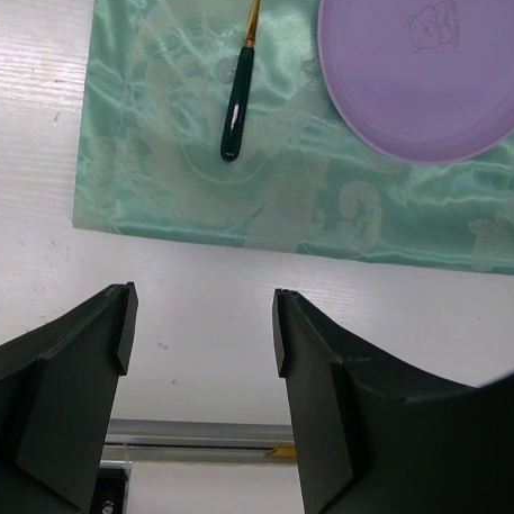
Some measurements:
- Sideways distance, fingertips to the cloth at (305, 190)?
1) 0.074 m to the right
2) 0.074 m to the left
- 1
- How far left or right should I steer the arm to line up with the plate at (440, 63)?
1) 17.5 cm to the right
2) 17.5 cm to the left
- 1
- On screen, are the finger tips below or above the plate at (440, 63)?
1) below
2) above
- 1
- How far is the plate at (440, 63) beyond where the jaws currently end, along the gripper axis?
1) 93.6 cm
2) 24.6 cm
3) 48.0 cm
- 2
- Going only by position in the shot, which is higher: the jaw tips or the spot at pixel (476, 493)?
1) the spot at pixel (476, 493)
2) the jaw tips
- 2
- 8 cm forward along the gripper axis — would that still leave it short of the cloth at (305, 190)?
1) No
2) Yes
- 2
